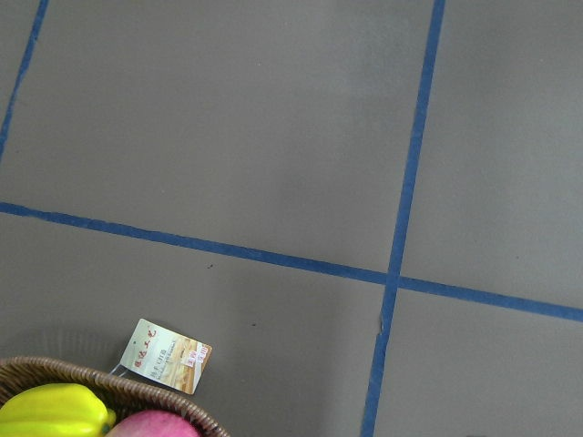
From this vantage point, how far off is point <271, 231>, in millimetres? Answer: Around 376 mm
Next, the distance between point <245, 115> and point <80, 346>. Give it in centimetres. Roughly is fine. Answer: Around 26 cm
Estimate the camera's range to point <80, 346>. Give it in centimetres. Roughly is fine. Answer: Around 38 cm
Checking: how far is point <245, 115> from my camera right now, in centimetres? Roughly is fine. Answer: Around 40 cm
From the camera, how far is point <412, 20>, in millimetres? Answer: Around 388 mm
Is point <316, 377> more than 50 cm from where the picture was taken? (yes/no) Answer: No
